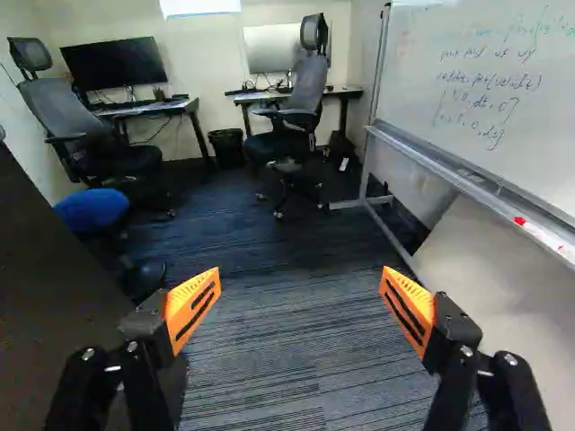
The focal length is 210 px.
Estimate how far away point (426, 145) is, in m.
0.917
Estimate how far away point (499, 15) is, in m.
0.553
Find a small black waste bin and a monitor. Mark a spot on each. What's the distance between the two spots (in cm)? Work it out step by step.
Small black waste bin: pixel (226, 141), depth: about 239.6 cm
Monitor: pixel (128, 62), depth: about 191.4 cm
Offset across the image: about 93.6 cm
Depth offset = 239.6 - 191.4 = 48.2 cm
Total distance = sqrt(offset across the image^2 + depth offset^2) = sqrt(93.6^2 + 48.2^2) = 105.3 cm
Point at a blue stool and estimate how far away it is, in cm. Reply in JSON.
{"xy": [94, 211], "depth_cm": 89.5}
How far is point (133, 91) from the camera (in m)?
2.163
